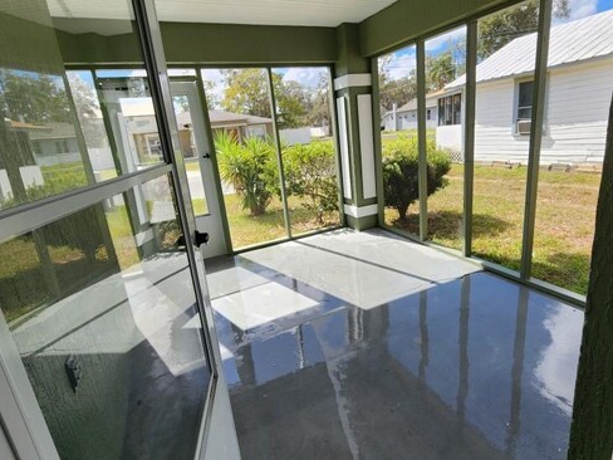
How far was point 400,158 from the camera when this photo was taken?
4.40m

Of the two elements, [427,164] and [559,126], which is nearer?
[559,126]

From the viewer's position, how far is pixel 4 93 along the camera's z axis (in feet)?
2.02

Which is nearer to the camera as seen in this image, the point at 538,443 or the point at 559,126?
the point at 538,443

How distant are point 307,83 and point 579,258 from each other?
3586mm

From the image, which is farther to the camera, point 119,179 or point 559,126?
point 559,126

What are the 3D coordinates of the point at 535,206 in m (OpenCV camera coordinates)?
(1.91, -0.20, 2.76)

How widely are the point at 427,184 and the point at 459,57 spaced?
1.39m

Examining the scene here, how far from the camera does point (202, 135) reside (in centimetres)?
407

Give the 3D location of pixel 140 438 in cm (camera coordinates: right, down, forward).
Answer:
(-46, 58, 98)

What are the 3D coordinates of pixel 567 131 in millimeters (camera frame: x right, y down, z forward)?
(1963, -745, 2466)

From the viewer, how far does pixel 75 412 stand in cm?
69

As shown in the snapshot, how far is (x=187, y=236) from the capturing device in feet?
3.99

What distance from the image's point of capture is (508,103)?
284cm

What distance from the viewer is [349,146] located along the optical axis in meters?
4.54

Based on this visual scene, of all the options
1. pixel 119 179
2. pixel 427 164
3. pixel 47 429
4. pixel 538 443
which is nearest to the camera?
pixel 47 429

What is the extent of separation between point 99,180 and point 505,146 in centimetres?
319

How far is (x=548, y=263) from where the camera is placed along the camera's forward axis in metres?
2.99

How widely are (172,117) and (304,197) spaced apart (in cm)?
377

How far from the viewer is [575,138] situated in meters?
2.43

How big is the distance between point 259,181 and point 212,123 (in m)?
0.95

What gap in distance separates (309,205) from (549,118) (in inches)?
122

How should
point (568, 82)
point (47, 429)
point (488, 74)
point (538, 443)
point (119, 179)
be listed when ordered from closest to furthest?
point (47, 429), point (119, 179), point (538, 443), point (568, 82), point (488, 74)
